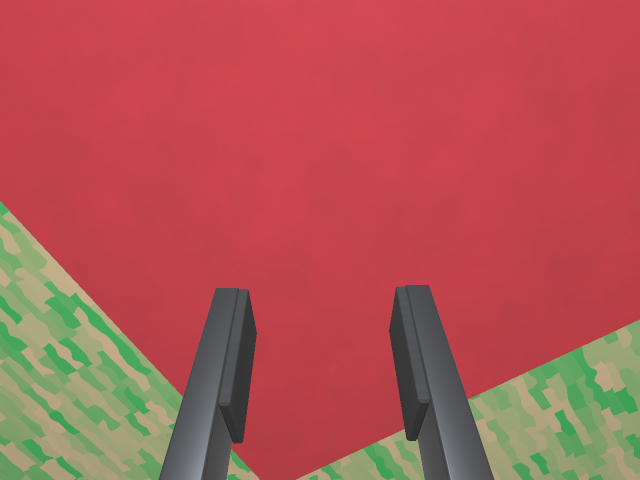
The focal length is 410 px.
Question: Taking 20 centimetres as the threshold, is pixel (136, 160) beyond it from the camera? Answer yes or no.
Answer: yes

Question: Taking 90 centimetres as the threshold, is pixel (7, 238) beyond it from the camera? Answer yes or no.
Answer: yes

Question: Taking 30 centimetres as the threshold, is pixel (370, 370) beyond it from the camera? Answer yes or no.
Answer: yes

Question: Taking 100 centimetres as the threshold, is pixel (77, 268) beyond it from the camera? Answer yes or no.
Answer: no

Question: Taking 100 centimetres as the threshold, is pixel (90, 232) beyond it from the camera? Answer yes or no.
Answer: no

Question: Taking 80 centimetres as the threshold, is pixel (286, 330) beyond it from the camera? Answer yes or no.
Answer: no

